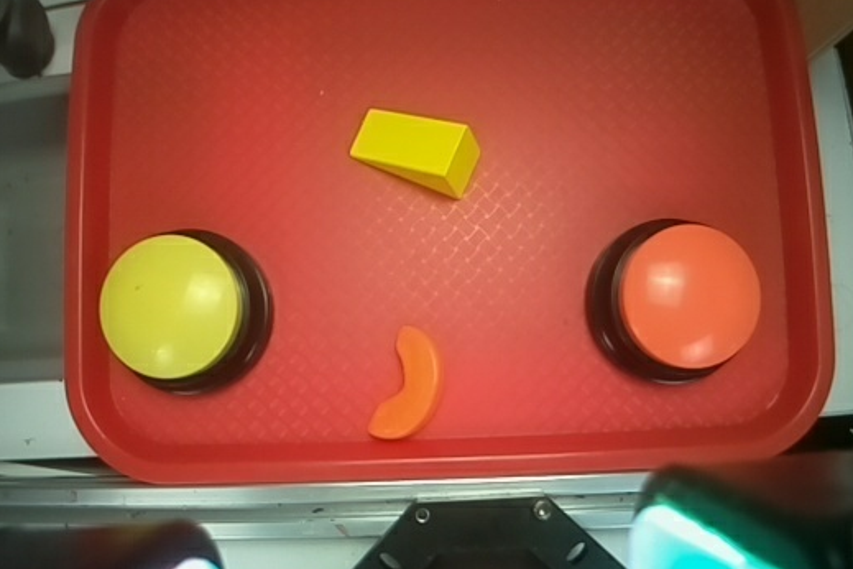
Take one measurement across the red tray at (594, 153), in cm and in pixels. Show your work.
True size ~ 40.6 cm
Edge pixels: (68, 220), (824, 220)
Apparent size = 824 - 68 = 756 px
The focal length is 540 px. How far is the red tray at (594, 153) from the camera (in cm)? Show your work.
Distance = focal length * true size / apparent size = 540 * 40.6 / 756 = 29.0 cm
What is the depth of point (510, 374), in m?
0.288
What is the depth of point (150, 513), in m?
0.279
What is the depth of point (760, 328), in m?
0.290
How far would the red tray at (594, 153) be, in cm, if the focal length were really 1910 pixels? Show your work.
Distance = focal length * true size / apparent size = 1910 * 40.6 / 756 = 102.6 cm
